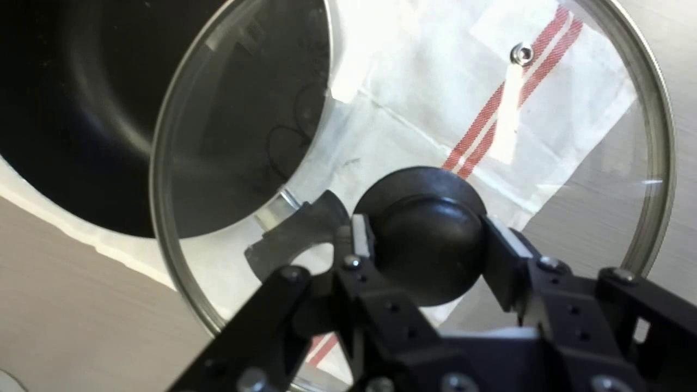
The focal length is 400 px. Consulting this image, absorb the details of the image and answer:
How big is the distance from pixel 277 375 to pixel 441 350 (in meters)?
0.041

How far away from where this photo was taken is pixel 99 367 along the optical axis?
1.566 ft

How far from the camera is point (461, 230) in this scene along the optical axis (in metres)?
0.152

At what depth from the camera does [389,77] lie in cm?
32.5

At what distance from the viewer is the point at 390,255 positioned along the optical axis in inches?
6.13

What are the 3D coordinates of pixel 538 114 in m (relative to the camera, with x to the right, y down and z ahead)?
(0.153, -0.067, 0.323)

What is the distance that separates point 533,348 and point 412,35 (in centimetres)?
27.4

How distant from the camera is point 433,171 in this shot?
0.562 ft

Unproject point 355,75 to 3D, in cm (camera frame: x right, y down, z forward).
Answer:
(0.6, -9.9, 32.8)

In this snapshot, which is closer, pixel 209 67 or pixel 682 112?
pixel 209 67

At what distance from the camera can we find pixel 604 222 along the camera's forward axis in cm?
35.0

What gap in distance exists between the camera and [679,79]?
305 millimetres

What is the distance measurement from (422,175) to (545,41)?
0.691 feet

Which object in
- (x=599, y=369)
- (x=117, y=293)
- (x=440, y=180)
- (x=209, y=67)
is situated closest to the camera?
(x=599, y=369)

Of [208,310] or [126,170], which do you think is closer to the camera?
[208,310]

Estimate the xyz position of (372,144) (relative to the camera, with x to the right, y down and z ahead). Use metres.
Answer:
(0.020, -0.046, 0.346)

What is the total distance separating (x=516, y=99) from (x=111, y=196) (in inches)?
13.63

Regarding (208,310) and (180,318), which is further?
(180,318)

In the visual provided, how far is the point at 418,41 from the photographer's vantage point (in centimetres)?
31.4

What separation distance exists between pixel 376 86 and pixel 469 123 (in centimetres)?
8.3

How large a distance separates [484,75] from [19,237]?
49.0 centimetres

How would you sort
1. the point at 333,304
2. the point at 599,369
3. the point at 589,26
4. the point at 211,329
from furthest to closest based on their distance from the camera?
the point at 589,26 > the point at 211,329 > the point at 333,304 > the point at 599,369

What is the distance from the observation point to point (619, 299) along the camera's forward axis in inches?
4.45
